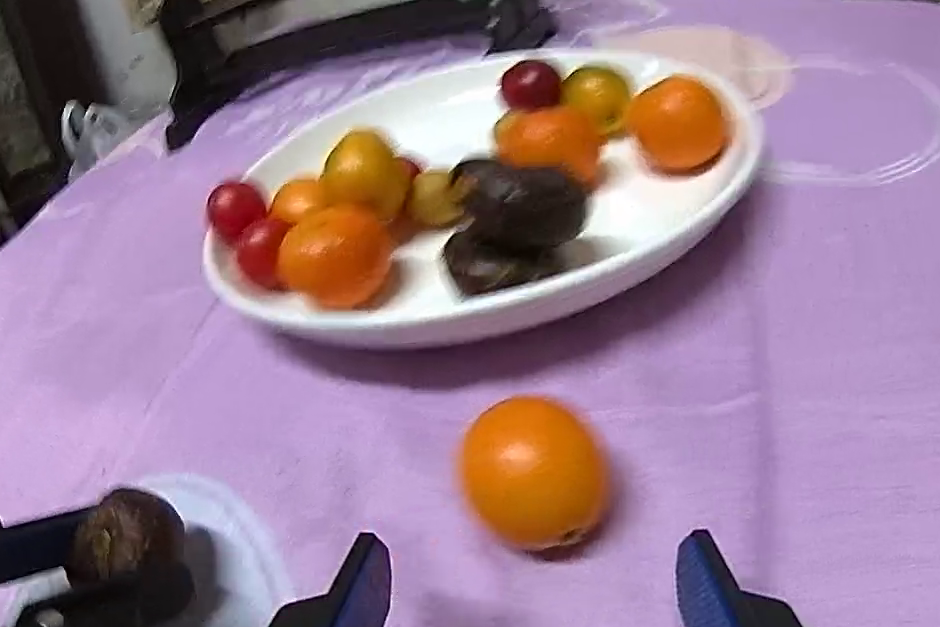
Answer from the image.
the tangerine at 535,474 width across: 3.9 centimeters
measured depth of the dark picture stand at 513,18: 40.1 centimeters
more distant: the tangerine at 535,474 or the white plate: the white plate
